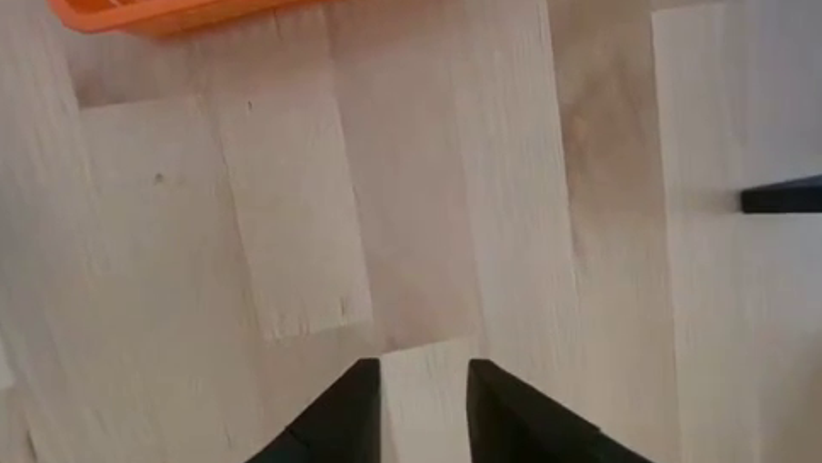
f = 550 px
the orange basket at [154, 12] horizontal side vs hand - Left.
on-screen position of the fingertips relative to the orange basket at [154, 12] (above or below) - Below.
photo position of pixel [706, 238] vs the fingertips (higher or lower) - Higher.
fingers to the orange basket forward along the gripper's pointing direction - 7.1 cm.
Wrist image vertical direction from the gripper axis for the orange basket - Up.
